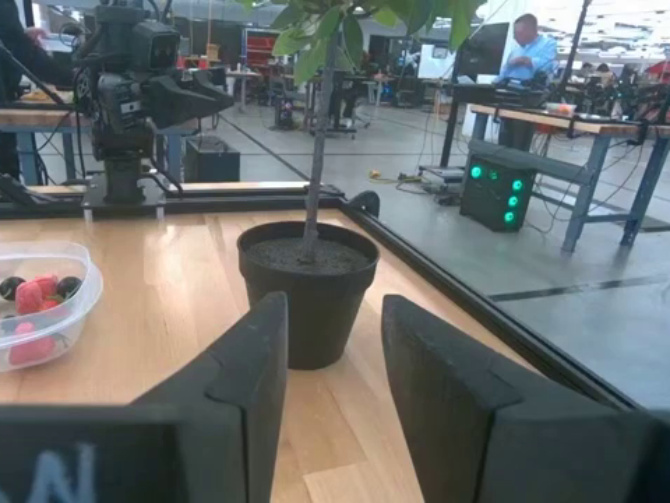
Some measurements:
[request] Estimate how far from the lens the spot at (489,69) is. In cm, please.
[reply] approximately 337.1 cm
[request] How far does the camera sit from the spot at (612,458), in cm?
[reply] approximately 4.4 cm
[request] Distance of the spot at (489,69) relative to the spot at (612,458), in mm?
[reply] approximately 3744 mm
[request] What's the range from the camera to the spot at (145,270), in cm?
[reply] approximately 53.3 cm
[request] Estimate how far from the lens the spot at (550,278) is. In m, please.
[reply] approximately 2.578 m
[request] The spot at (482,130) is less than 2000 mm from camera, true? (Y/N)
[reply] N
